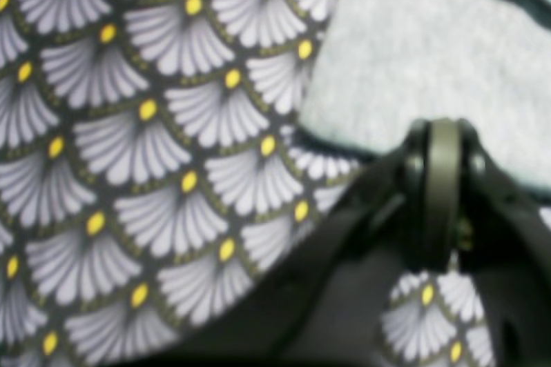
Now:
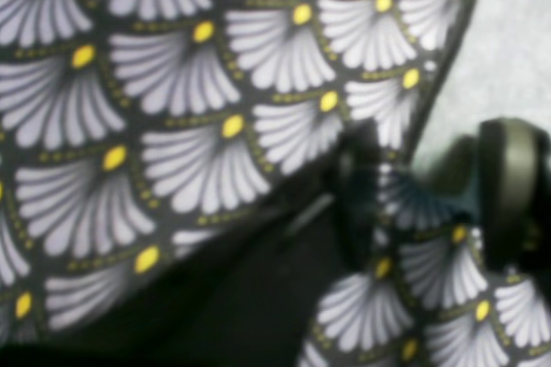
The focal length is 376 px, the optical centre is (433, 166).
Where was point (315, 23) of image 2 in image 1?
[208, 11]
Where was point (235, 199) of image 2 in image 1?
[161, 169]
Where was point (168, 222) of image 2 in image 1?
[106, 192]
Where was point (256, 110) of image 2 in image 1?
[167, 93]
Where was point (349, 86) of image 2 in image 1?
[249, 63]
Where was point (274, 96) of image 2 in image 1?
[181, 80]
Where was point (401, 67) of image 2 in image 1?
[294, 41]
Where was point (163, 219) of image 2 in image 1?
[101, 190]
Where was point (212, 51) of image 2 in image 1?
[117, 49]
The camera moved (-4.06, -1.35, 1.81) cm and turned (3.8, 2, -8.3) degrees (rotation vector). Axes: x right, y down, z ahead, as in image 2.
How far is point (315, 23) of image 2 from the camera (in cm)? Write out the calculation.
Same point in image 1: (208, 11)
Lens distortion: small
With the camera's turn undone = (208, 11) rotated by (-3.8, -2, 8.3) degrees = (219, 5)
Parallax in x = 219 - 315 = -96 px
Pixels from centre = 219 - 433 = -214 px
Depth = (focal length * move right - pixels from centre * move ahead) / parallax = (376 * (-4.06) - (-214) * 1.81) / (-96) = (-1526.56 - (-387.34)) / (-96) = -1139.22 / (-96) = 11.9 cm
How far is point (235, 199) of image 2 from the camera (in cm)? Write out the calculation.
Same point in image 1: (161, 169)
Lens distortion: small
With the camera's turn undone = (161, 169) rotated by (-3.8, -2, 8.3) degrees = (141, 153)
Parallax in x = 141 - 235 = -94 px
Pixels from centre = 141 - 433 = -292 px
Depth = (focal length * move right - pixels from centre * move ahead) / parallax = (376 * (-4.06) - (-292) * 1.81) / (-94) = (-1526.56 - (-528.52)) / (-94) = -998.04 / (-94) = 10.6 cm
